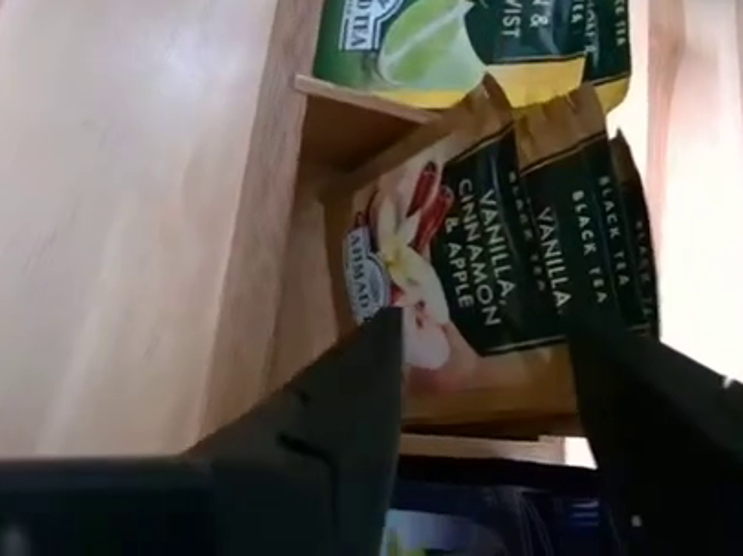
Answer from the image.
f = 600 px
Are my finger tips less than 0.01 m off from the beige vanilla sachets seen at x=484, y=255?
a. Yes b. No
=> b
